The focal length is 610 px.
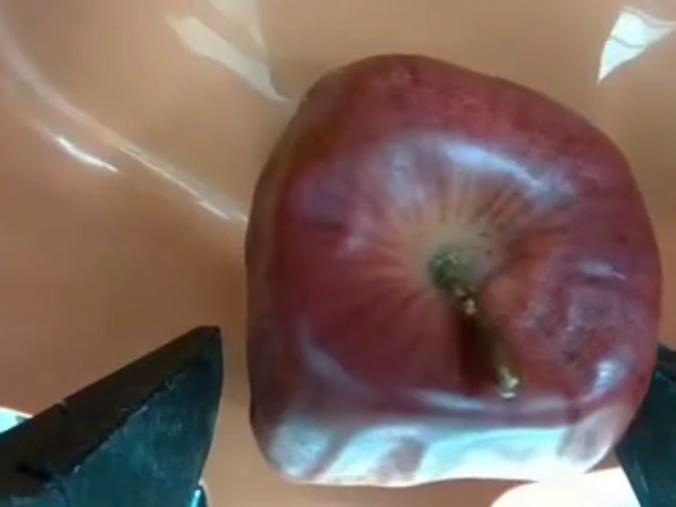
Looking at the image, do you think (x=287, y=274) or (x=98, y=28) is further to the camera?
(x=98, y=28)

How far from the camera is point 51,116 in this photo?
0.380 ft

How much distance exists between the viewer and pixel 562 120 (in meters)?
0.080

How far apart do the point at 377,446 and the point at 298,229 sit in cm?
2.8

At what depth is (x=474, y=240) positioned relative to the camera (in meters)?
0.077

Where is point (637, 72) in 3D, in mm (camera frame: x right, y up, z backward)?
(50, 30, -100)

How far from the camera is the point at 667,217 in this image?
11.0 centimetres

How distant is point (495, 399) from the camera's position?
0.073 meters

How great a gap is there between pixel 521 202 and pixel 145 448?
56mm

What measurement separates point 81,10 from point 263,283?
60 mm

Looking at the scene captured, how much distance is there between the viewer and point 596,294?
2.94 inches

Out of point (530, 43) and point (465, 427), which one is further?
point (530, 43)

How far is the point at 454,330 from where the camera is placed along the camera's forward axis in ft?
0.246

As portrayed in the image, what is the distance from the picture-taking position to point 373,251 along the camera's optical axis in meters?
0.075

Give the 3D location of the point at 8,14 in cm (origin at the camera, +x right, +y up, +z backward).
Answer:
(-5.5, 4.0, -10.4)

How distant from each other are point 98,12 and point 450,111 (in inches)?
2.51

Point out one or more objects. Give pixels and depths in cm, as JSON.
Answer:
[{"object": "dark-red fruit", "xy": [452, 268], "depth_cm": 7.7}]
